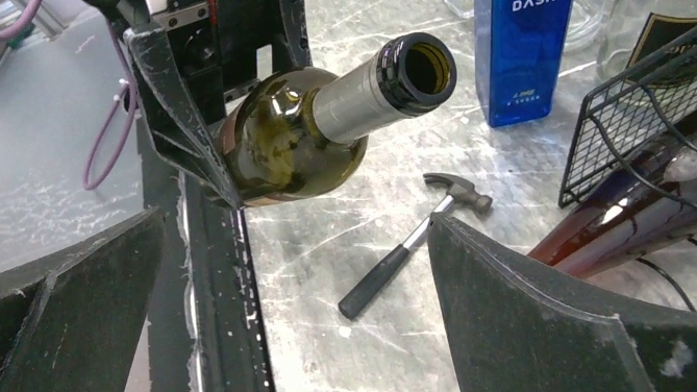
Q: Sighting down the gripper, is the green wine bottle at x=292, y=136 within 0.016 metres of that line? Reply YES or NO.
A: NO.
Q: The gripper must shift which way to line up with the label at x=663, y=26, left or right?
A: Right.
Q: How far away from the viewer does the label at x=663, y=26 sit in meters?
A: About 0.342 metres.
Q: camera to the green wine bottle at x=292, y=136 distance pls
(Unit: meters)
A: About 0.227 metres.
